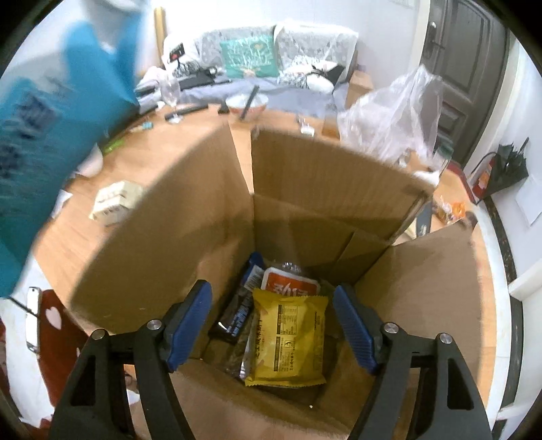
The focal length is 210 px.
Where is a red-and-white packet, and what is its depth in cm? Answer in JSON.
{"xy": [290, 286], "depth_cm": 22.9}
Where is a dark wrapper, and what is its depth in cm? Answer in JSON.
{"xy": [237, 315], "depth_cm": 22.0}
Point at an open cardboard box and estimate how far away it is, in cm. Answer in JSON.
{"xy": [322, 190], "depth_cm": 14.9}
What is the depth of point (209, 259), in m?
0.159
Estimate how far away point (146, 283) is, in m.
0.098
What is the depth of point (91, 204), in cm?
33.1
